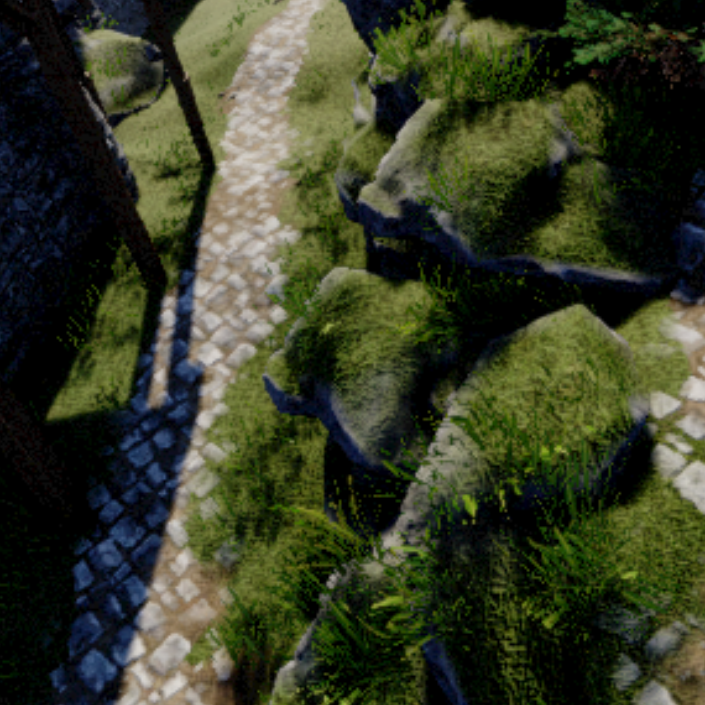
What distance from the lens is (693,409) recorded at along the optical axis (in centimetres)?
540

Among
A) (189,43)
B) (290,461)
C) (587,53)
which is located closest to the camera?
(587,53)

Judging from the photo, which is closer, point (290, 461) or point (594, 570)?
point (594, 570)

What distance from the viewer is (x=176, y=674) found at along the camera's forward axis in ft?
24.2

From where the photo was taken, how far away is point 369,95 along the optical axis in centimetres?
1032

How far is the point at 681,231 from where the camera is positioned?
6.56 m

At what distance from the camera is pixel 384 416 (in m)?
6.76

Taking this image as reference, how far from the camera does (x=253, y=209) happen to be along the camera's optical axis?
12.3m

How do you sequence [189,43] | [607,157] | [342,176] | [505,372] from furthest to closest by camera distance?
[189,43]
[342,176]
[607,157]
[505,372]

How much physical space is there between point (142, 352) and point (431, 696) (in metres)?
6.85

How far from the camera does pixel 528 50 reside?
7.55 metres

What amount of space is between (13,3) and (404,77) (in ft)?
14.2

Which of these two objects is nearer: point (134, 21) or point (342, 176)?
point (342, 176)

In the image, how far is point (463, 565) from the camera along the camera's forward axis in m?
5.33

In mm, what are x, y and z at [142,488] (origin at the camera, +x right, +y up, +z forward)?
(-2402, -1544, 9069)

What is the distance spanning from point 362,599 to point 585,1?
641cm

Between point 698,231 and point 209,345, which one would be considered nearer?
point 698,231

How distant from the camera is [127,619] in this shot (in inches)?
310

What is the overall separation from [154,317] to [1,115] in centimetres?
363

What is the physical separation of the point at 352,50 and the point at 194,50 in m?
6.53

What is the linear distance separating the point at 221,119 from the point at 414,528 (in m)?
12.3

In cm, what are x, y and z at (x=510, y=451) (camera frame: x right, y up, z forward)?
(104, -64, 521)

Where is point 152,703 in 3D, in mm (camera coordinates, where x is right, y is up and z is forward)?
(-1806, -3157, 7203)
